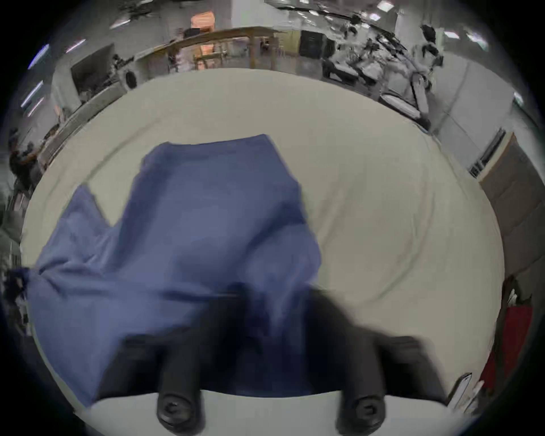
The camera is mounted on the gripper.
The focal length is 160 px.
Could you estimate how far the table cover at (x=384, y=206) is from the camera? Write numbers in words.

Six inches

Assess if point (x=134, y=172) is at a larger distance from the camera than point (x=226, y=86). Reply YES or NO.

NO

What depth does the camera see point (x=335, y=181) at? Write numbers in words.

Six inches

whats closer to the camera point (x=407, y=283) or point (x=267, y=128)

Point (x=407, y=283)

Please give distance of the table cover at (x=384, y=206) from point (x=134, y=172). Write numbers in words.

Eleven inches

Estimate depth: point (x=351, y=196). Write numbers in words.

Six inches

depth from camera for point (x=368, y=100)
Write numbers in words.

Fifteen inches

